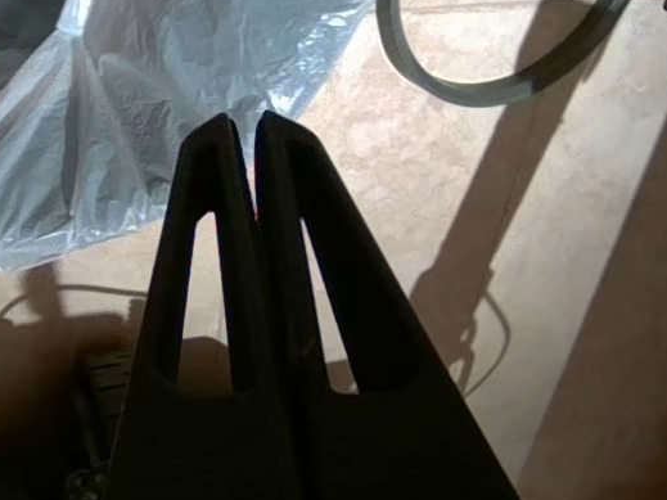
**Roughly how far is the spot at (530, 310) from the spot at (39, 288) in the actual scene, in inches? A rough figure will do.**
Straight line: 22 inches.

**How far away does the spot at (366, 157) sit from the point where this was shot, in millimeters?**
The depth is 757 millimeters.

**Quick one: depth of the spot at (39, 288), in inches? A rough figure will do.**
Around 27 inches.

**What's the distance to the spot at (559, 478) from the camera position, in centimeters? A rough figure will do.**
123 centimeters or so.

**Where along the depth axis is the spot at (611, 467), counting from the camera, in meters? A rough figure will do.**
The camera is 1.28 meters from the spot at (611, 467).

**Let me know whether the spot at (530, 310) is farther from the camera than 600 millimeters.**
yep

